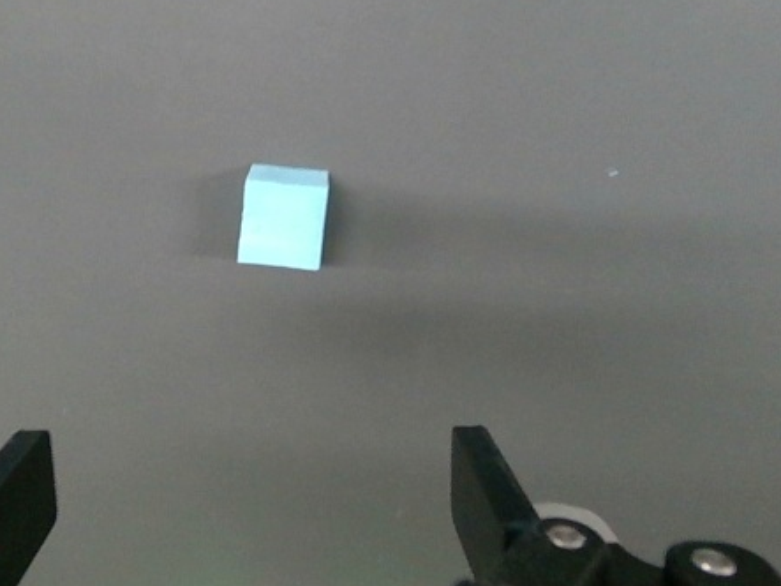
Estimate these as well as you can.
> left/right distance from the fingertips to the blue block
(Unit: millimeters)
right by 2
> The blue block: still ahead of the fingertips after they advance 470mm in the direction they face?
No.
